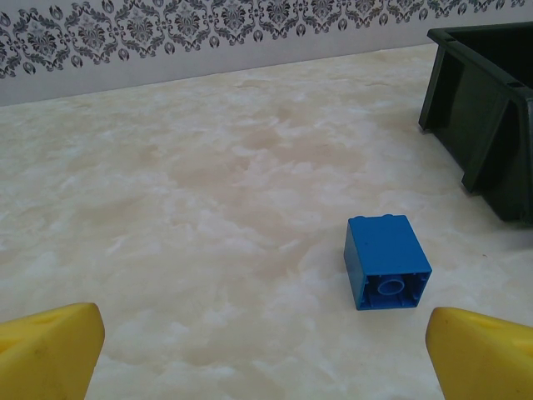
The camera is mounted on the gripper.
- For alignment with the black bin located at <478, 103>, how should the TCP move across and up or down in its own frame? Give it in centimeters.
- Right 14.3 centimeters, then up 3.6 centimeters.
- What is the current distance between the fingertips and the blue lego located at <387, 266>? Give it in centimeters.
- Roughly 8.6 centimeters.
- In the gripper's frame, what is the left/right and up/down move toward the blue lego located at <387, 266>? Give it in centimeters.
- Right 5.9 centimeters, then down 2.3 centimeters.
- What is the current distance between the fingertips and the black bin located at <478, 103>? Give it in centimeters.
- Roughly 21.5 centimeters.
